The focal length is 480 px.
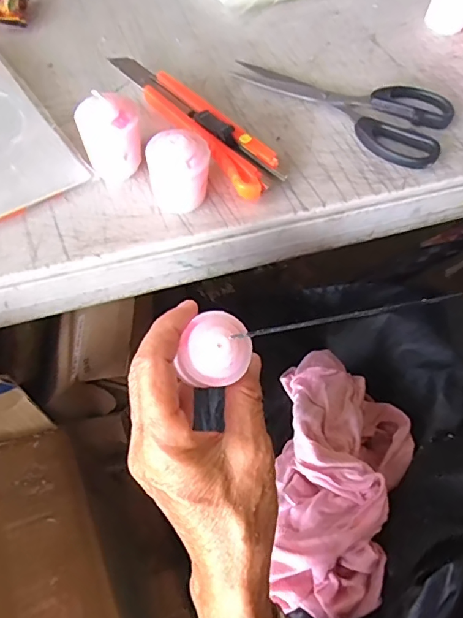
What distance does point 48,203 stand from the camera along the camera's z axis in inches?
12.21

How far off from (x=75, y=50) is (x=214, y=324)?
0.298 m

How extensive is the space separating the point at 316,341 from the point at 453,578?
0.276m

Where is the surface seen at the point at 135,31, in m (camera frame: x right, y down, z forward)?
(-0.084, -0.242, 0.415)

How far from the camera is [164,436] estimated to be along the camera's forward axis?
218 millimetres

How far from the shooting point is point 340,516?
0.343 metres

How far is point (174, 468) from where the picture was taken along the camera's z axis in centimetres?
21.7

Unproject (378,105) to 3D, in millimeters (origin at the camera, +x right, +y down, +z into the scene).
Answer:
(113, -156, 363)

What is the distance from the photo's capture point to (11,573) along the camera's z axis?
392mm

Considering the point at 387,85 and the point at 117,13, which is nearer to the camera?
the point at 387,85

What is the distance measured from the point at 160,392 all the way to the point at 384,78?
0.323 m

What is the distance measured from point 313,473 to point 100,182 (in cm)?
26.3

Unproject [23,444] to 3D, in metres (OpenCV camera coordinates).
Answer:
(-0.203, 0.133, 0.465)

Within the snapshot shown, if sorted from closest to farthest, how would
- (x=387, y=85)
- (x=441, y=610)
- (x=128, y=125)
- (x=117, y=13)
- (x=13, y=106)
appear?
1. (x=441, y=610)
2. (x=128, y=125)
3. (x=13, y=106)
4. (x=387, y=85)
5. (x=117, y=13)

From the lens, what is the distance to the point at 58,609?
0.392 meters

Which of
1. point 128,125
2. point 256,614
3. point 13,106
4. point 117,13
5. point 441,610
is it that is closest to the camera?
point 256,614

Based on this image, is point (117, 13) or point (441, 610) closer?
point (441, 610)

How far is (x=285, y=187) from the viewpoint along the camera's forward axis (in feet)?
1.072

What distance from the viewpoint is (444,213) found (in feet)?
1.200

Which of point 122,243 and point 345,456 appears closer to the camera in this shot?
point 122,243

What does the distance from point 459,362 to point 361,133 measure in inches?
8.80

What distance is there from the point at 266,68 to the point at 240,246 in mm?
170

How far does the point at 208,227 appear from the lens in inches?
12.22
